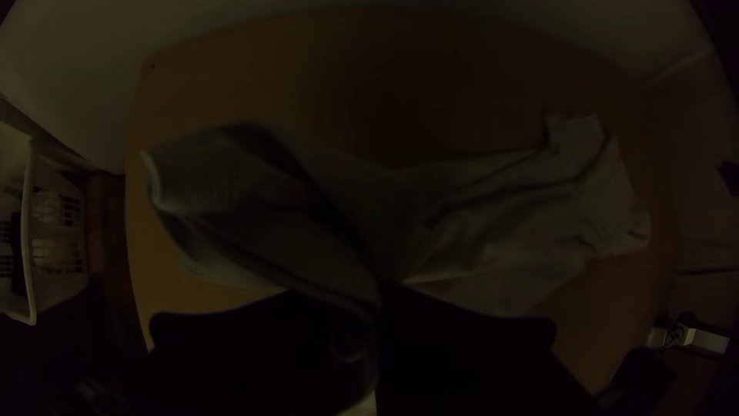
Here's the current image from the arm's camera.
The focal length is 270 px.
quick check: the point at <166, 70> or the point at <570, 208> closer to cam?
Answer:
point at <570, 208>
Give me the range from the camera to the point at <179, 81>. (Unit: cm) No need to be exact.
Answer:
25
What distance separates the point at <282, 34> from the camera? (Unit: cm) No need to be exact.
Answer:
26
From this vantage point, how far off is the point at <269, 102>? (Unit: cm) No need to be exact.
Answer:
25
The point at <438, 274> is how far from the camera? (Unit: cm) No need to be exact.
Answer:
19
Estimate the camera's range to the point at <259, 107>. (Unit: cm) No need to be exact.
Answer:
25
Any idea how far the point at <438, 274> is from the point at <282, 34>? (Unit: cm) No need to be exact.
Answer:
31
